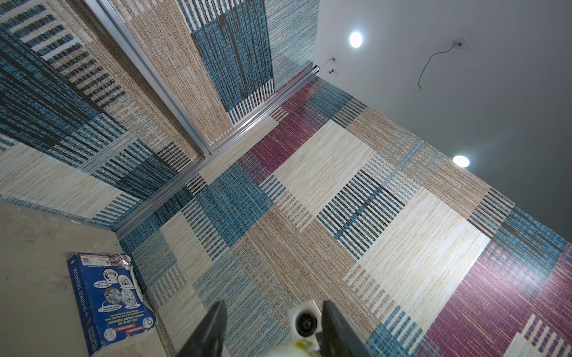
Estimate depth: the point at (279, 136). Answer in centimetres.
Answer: 75.9 centimetres
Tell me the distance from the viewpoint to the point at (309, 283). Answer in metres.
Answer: 0.551 metres
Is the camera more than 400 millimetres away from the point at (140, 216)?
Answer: yes
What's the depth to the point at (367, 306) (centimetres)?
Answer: 51.3 centimetres
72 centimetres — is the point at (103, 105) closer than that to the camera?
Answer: yes
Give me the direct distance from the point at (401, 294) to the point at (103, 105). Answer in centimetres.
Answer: 83.6 centimetres
